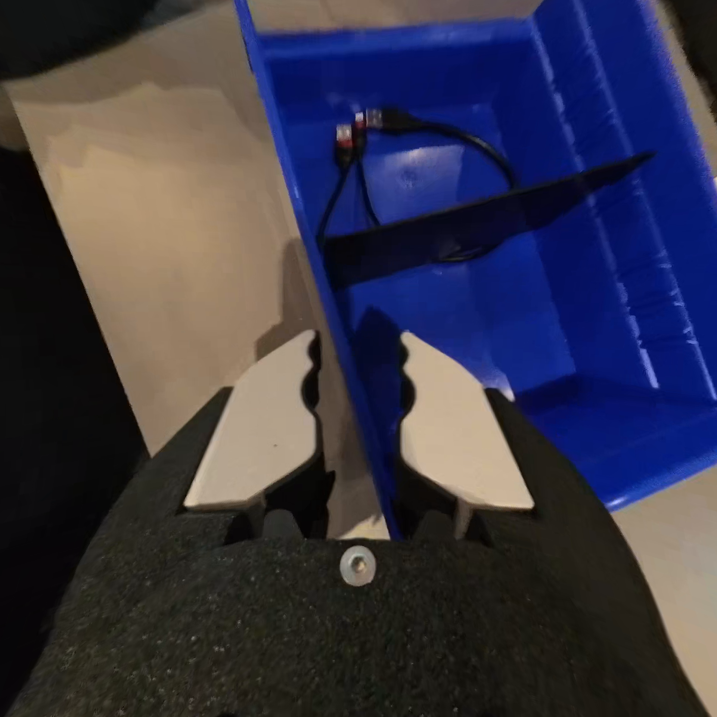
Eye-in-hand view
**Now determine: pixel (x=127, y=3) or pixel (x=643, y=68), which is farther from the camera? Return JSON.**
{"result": "pixel (x=127, y=3)"}

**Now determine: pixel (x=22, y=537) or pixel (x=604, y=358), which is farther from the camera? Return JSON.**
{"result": "pixel (x=604, y=358)"}

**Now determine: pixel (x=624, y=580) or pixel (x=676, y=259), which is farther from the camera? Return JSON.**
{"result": "pixel (x=676, y=259)"}

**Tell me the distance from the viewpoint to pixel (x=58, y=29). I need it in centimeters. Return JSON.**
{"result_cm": 19.0}

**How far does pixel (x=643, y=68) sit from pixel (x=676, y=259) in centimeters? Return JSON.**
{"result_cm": 10.6}

